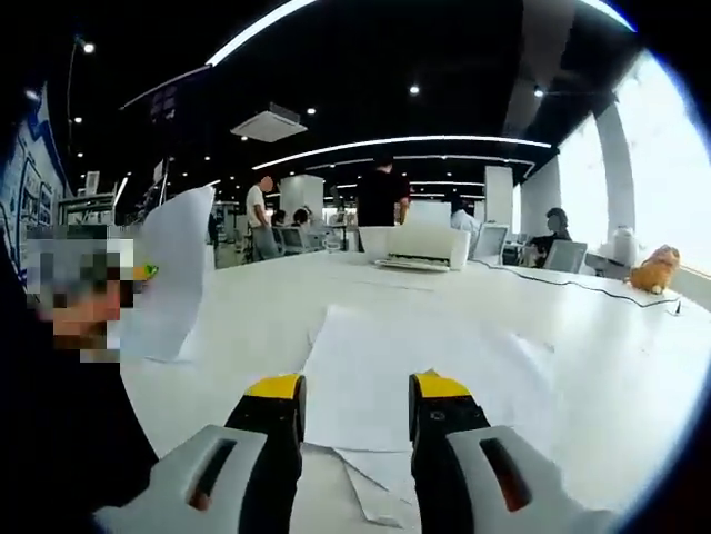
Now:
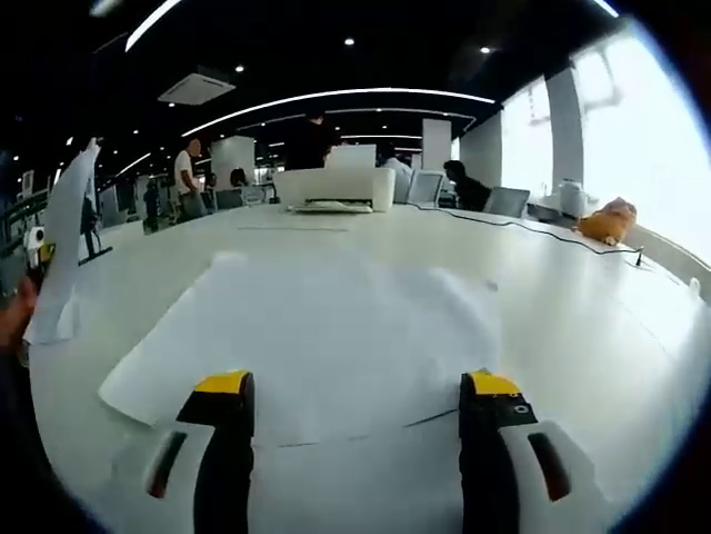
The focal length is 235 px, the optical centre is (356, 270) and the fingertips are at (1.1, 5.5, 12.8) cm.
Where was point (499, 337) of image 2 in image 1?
[554, 394]
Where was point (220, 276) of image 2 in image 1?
[339, 330]
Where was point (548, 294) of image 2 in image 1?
[598, 353]
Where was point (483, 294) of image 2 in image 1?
[543, 355]
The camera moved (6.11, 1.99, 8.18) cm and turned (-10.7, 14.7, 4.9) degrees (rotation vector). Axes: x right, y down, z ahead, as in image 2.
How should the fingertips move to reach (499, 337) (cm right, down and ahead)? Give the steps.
Same point in image 1: (554, 394)
Lens distortion: too large to triangulate
Estimated depth ≈ 14.8 cm
Right of the camera ≈ 10.8 cm
Down from the camera ≈ 5.1 cm
From the fingertips = (right, down, depth) − fingertips = (10.8, 5.1, 14.8) − (1.1, 5.5, 12.8) = (9.7, -0.4, 2.0) cm
Between the fingers? no
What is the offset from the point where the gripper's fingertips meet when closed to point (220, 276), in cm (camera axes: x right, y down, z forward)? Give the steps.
Same point in image 1: (339, 330)
Lens distortion: too large to triangulate
Estimated depth ≈ 25.7 cm
Right of the camera ≈ -16.9 cm
Down from the camera ≈ 0.7 cm
From the fingertips = (right, down, depth) − fingertips = (-16.9, 0.7, 25.7) − (1.1, 5.5, 12.8) = (-18.0, -4.8, 12.9) cm
Between the fingers? no
